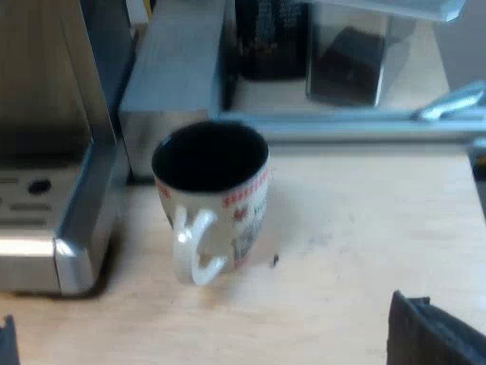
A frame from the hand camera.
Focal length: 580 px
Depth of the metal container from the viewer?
That's 0.574 metres.
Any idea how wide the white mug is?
Probably around 0.073 metres.
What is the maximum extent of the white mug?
0.114 metres end to end.
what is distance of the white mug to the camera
Approximately 0.375 metres.
